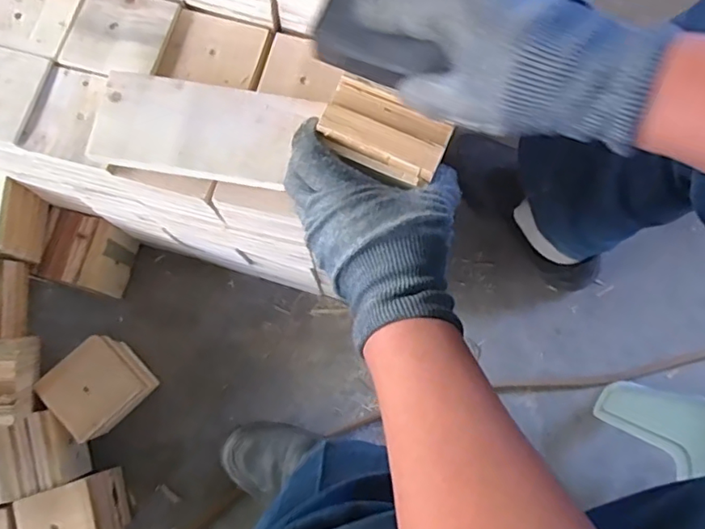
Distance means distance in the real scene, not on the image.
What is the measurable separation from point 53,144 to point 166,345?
1.099 feet

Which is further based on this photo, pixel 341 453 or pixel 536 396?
pixel 536 396

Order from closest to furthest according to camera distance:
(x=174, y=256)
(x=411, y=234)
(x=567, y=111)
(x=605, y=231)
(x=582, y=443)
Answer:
(x=567, y=111)
(x=411, y=234)
(x=605, y=231)
(x=582, y=443)
(x=174, y=256)

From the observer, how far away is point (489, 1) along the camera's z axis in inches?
11.97

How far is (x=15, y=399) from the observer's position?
0.613 meters

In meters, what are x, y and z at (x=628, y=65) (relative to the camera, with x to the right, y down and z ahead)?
(0.143, -0.103, 0.287)

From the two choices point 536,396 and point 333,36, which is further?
point 536,396

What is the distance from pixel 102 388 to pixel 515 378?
52.8 cm

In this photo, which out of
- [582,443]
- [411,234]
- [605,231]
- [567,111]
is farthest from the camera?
[582,443]

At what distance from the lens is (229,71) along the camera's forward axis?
1.732 feet

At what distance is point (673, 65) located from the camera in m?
0.287

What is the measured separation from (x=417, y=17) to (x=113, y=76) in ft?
1.020

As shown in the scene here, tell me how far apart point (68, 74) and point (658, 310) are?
2.577 ft

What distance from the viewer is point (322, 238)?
403mm

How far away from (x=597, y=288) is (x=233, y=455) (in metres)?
0.546

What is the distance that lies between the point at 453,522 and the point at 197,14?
0.509m

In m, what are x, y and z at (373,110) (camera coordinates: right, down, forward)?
(0.015, -0.113, 0.406)

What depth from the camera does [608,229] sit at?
1.984ft

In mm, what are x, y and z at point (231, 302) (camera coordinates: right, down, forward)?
(-171, 54, 784)

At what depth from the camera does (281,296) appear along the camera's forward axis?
78.8 cm

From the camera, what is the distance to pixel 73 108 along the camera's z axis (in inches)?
20.45

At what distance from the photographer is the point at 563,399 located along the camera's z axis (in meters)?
0.746

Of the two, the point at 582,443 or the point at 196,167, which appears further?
the point at 582,443
